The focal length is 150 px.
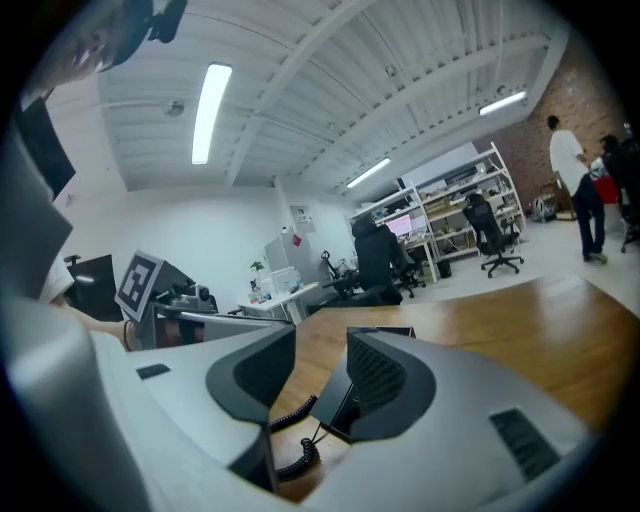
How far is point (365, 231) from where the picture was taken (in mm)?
1273

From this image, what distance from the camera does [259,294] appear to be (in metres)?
1.435

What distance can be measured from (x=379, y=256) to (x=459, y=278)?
1.808 m

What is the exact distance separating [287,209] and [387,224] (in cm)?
217.0

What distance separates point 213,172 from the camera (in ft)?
6.773

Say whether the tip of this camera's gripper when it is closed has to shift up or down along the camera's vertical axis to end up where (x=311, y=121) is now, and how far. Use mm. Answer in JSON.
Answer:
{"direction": "up", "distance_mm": 1996}

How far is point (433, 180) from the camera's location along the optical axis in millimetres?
2688

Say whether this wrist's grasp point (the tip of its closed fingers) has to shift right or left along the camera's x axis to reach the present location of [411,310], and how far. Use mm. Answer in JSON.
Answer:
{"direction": "right", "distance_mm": 294}

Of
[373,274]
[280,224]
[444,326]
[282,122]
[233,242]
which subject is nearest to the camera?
[444,326]

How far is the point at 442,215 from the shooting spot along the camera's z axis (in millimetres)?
2504

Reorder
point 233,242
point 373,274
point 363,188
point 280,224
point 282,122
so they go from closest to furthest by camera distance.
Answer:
point 373,274
point 282,122
point 233,242
point 280,224
point 363,188

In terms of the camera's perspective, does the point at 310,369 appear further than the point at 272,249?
No

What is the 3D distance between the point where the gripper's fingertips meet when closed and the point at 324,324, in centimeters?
53.4

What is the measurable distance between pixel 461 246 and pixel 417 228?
141.2 centimetres

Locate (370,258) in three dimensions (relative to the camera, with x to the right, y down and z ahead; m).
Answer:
(0.419, 0.046, 1.235)

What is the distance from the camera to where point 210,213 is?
81.61 inches

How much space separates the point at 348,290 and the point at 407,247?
1.227 meters

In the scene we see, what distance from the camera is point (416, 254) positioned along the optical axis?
7.680 feet

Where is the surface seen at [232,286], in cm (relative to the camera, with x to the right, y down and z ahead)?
(-131.6, 49.9, 204.0)

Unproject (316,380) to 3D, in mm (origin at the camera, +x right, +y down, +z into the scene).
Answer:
(-10, 289, 283)

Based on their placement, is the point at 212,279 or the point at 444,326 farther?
the point at 212,279

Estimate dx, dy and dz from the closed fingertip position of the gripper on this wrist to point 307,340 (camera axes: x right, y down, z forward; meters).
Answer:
(-0.040, 0.256, 0.382)

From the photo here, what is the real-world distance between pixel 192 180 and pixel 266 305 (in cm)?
244.0

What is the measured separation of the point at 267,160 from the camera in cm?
236.1

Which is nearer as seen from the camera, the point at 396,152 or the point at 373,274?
the point at 373,274

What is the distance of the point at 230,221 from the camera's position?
7.405 ft

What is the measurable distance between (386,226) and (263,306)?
1.196 metres
